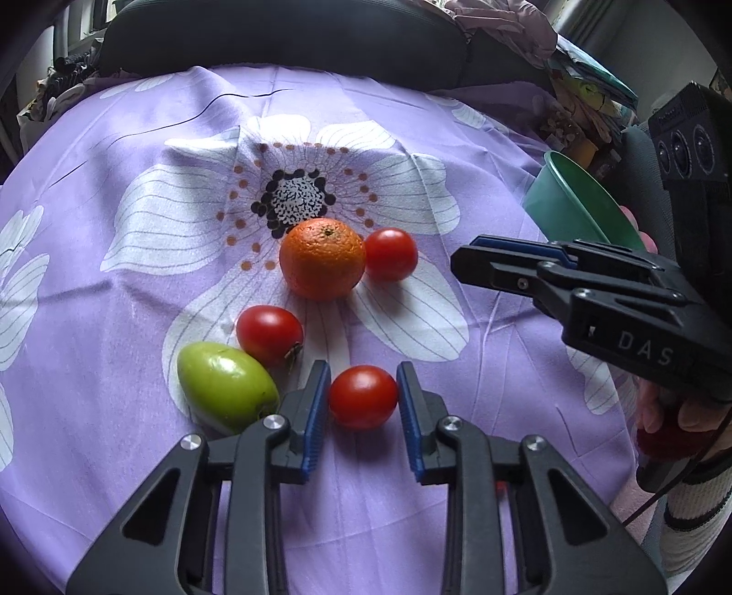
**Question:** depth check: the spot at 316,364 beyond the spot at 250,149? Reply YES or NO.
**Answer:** NO.

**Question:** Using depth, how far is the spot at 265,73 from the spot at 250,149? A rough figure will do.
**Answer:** 278 millimeters.

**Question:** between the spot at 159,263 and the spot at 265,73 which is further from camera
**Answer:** The spot at 265,73.

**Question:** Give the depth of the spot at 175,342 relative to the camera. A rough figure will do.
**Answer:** 101 millimeters.

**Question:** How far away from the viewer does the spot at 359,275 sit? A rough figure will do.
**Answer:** 136 millimeters.

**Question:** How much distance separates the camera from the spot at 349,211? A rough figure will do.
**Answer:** 170 millimeters.

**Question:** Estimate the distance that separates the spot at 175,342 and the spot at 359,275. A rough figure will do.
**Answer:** 92 millimeters.

